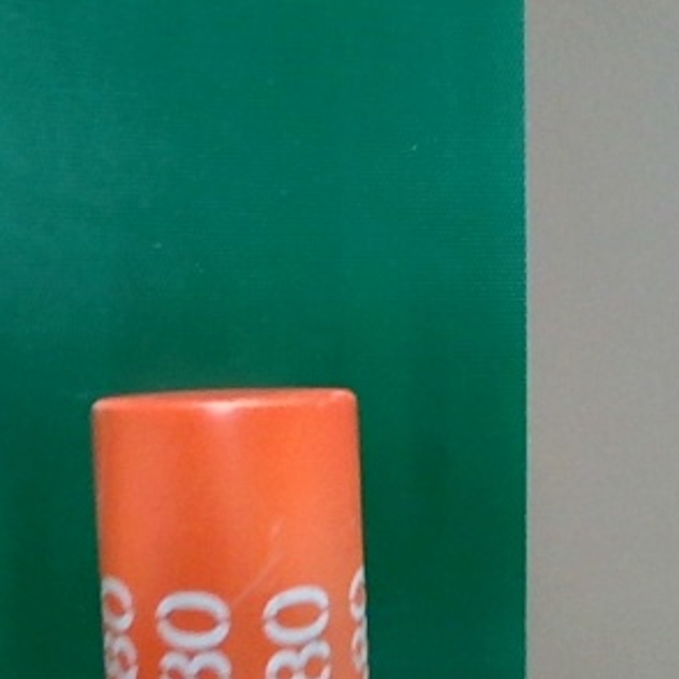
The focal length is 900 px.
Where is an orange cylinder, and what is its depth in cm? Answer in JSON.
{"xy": [232, 647], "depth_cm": 11.8}
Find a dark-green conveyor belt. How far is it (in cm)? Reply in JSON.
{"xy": [135, 162], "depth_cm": 17.3}
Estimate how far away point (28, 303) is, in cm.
17.0
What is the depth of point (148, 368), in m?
0.174
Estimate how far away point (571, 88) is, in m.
0.272
